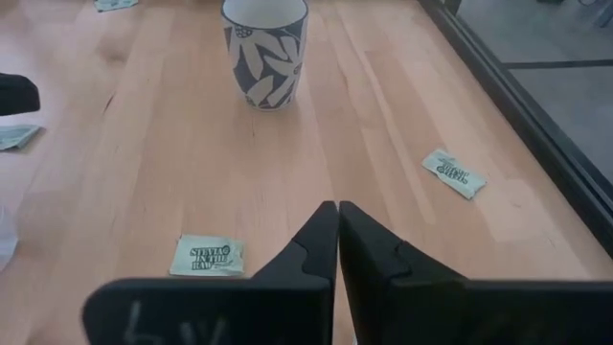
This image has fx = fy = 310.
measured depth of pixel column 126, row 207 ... 0.28 metres.
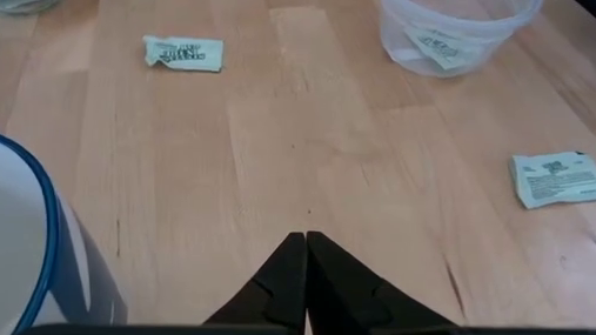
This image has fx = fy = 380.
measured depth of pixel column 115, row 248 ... 0.19 metres.
